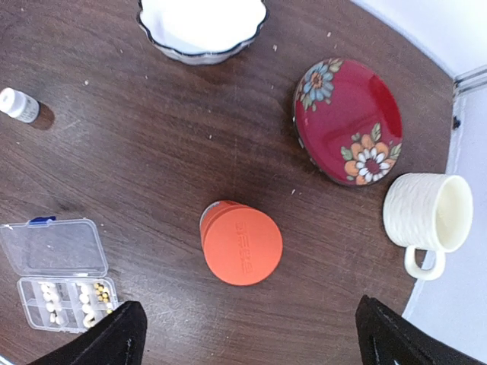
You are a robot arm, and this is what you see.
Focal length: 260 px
Which way is the orange cap from the fingertips, left or right, and how far? Use m.
Answer: 0.006 to the left
Along the approach vector, what's the offset from the TCP to the orange cap? Use m.
Answer: 0.069
